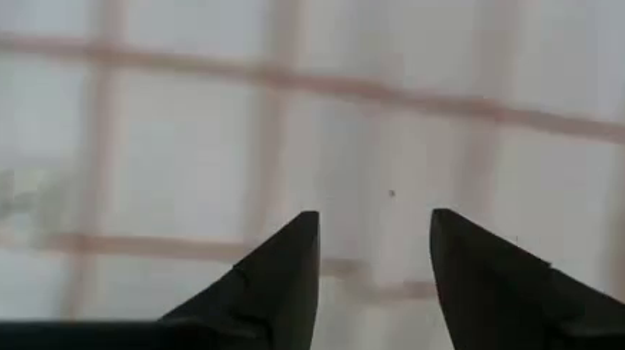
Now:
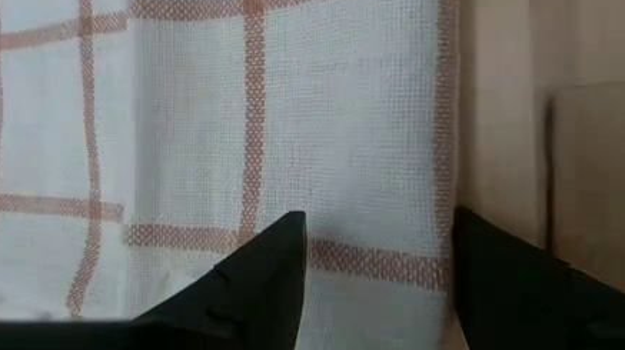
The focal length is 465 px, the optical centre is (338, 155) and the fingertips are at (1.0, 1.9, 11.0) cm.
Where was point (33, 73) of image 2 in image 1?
[172, 102]
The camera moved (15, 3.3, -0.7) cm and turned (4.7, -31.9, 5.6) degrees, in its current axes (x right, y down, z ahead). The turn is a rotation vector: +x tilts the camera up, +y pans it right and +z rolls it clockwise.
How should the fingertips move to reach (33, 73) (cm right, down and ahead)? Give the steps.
Same point in image 1: (172, 102)
Lens distortion: small
Corrected for the turn = (172, 102) rotated by (-4.7, 31.9, -5.6) degrees = (437, 146)
Disparity in x = 437 - 33 = 404 px
Pixels from centre = 437 - 338 = 99 px
Depth = (focal length * move right - pixels from centre * move ahead) / disparity = (465 * 15 - 99 * (-0.7)) / 404 = (6975 - (-69.3)) / 404 = 7044.3 / 404 = 17.4 cm
Right of the camera = (x - centre x) * depth / focal length = (33 - 338) * 17.4 / 465 = -11.4 cm
Down from the camera = (y - centre y) * depth / focal length = (73 - 155) * 17.4 / 465 = -3.1 cm
From the fingertips = (right, down, depth) - fingertips = (-11.4, -3.1, 17.4) - (1.0, 1.9, 11.0) = (-12.4, -5.0, 6.4) cm
Is that point where the fingertips would close? no
